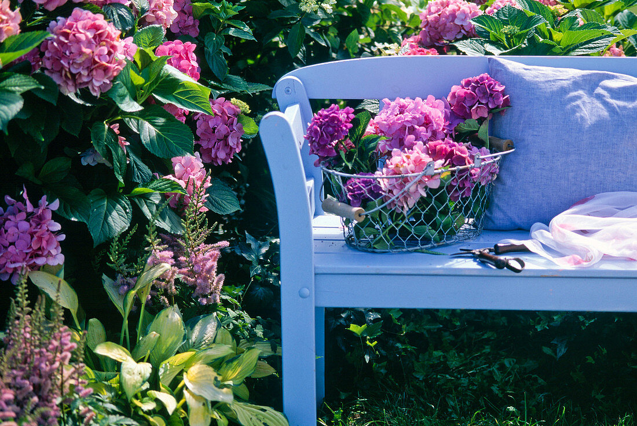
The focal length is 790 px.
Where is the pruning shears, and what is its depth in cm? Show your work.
Position in the image: (495, 259)
Endpoints: (451, 253), (523, 261)
Size in the image = sqrt((523 - 451)^2 + (261 - 253)^2) = 72 px
Real size ≈ 14.7 cm
Distance from the camera = focal length * real size / size in the image = 790 * 14.7 / 72 = 161.3 cm
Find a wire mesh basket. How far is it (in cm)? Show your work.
Position in the image: (411, 204)
Endpoints: (325, 210), (487, 197)
Size in the image = sqrt((487 - 325)^2 + (210 - 197)^2) = 163 px
Real size ≈ 34.5 cm
Distance from the camera = focal length * real size / size in the image = 790 * 34.5 / 163 = 167.2 cm
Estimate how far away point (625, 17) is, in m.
2.249
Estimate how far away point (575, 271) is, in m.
1.579
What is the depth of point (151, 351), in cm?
159.1
